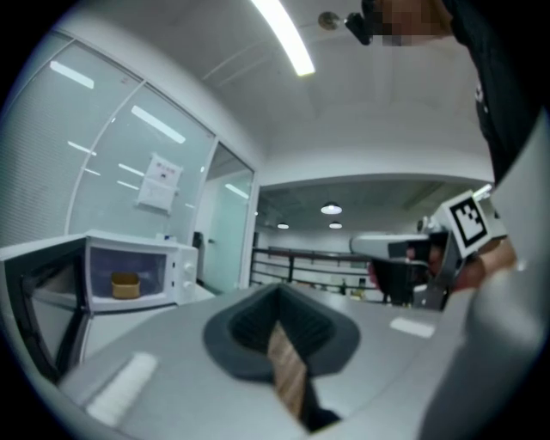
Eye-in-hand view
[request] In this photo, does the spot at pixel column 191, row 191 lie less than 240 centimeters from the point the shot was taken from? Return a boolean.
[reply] true
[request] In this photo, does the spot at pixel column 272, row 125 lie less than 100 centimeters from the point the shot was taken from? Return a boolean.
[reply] false
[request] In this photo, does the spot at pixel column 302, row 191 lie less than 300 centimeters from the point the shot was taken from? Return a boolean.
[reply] false
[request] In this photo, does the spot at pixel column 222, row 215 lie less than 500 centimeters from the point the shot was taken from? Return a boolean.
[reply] true
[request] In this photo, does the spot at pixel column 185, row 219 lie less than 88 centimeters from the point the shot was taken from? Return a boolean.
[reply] false
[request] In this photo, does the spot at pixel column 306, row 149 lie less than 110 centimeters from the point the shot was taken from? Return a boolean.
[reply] false
